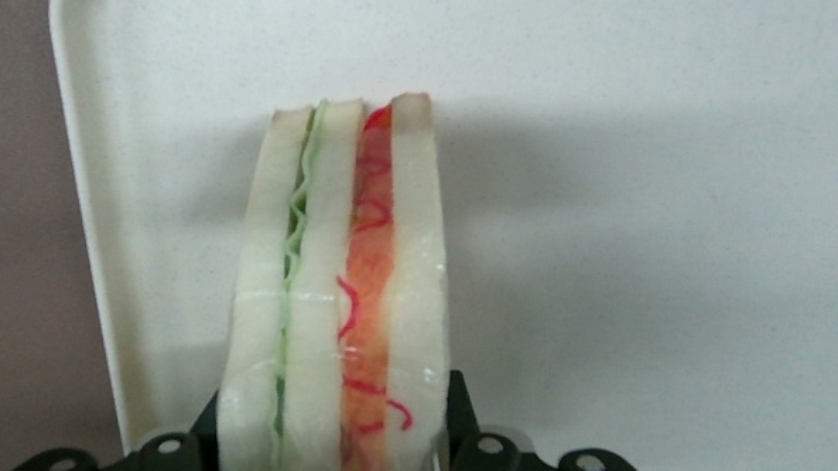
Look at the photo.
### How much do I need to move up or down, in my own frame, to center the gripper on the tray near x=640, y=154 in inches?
up 2.7 in

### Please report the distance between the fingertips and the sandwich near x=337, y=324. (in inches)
2.2 in

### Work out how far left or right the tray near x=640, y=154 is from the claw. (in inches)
right 3.6 in

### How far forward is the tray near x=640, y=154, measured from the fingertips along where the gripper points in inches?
0.9 in

